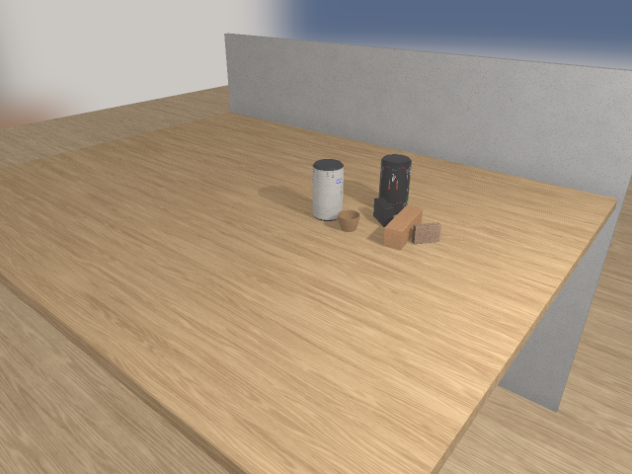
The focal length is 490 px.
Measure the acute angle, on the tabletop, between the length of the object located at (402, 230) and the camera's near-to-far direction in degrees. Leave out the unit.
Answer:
29
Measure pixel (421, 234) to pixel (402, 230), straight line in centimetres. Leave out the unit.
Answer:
5
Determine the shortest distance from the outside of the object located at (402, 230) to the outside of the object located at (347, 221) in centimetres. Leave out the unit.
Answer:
7
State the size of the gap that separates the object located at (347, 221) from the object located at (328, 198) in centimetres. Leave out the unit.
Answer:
2
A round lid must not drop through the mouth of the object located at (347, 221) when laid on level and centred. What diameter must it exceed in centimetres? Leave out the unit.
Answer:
4
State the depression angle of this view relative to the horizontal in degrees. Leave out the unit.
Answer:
28
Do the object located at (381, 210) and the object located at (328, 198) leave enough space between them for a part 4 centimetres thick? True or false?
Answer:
True.
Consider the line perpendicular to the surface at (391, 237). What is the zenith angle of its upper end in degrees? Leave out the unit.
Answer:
90
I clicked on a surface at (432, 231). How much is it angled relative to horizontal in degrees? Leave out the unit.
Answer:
89
